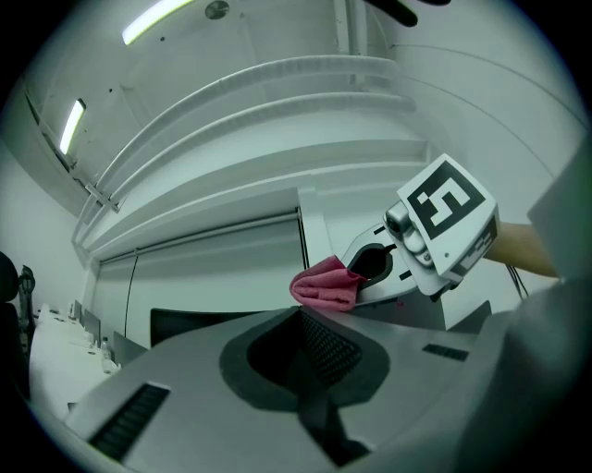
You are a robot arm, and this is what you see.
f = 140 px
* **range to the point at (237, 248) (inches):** 32.8
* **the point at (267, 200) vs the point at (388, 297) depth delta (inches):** 25.2
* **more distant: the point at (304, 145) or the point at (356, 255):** point at (304, 145)
